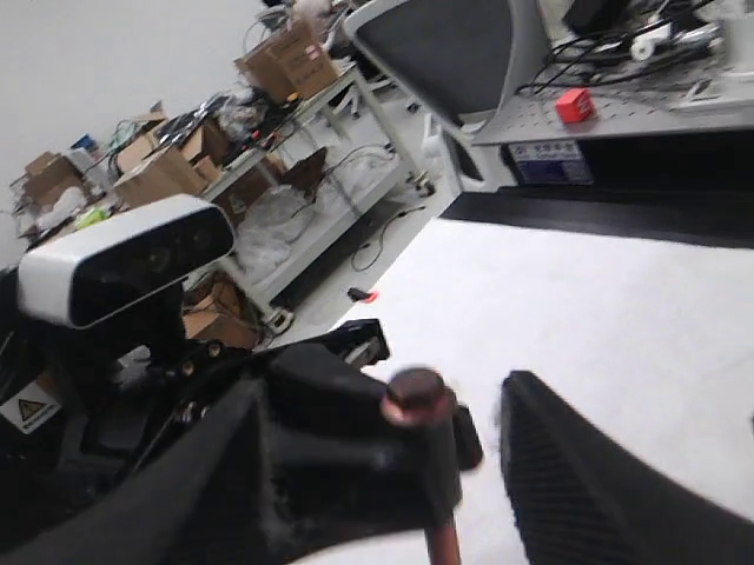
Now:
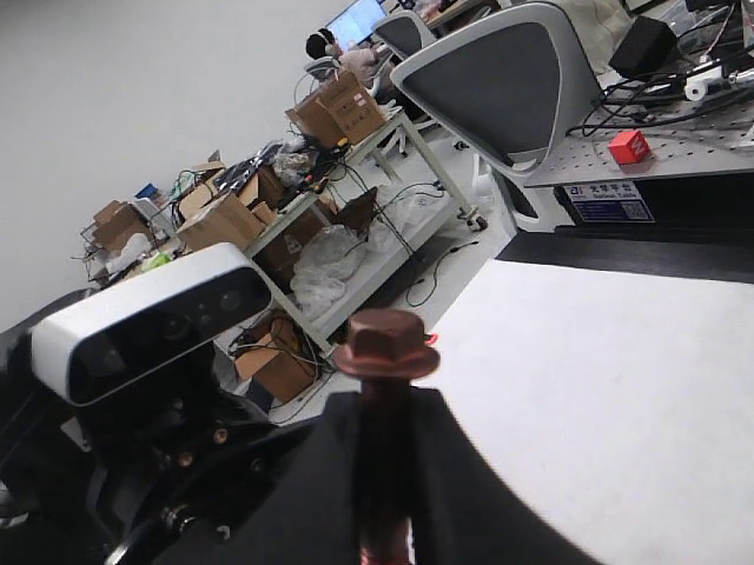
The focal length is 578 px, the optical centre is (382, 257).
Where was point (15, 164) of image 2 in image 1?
out of view
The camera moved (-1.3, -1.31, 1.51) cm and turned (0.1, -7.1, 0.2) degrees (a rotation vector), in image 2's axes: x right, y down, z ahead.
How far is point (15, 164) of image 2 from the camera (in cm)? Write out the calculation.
Same point in image 1: out of view, so can't triangulate
Depth by eye ≈ 316.2 cm
